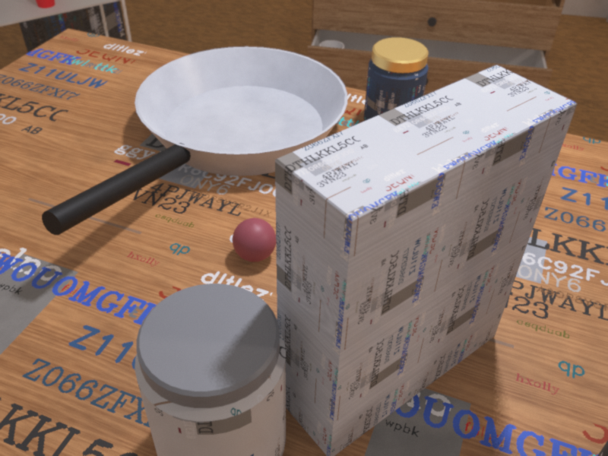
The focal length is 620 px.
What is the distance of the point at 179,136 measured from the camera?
28.05 inches

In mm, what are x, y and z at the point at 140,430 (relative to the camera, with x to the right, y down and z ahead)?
(-116, 144, 439)

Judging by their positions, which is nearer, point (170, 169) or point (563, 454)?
point (563, 454)

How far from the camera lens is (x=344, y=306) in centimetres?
32.0

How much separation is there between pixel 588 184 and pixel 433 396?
0.338 meters

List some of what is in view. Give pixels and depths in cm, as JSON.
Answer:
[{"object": "box", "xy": [406, 244], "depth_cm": 32.6}, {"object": "jar", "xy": [394, 75], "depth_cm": 67.6}, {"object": "ball", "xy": [254, 239], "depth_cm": 54.1}]

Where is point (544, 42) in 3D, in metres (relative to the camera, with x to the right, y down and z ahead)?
(0.735, -0.568, 1.894)

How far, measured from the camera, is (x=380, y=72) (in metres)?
0.683

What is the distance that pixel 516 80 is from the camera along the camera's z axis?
1.256 ft

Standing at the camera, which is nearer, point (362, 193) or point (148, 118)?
point (362, 193)

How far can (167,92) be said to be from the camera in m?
0.751

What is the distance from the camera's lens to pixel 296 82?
2.579 ft

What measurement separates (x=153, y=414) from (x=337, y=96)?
47.4 centimetres

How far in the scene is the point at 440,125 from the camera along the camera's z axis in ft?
1.123

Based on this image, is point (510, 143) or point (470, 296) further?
point (470, 296)

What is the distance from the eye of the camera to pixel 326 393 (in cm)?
38.4

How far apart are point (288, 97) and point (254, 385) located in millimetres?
510

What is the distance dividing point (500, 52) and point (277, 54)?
4.808ft
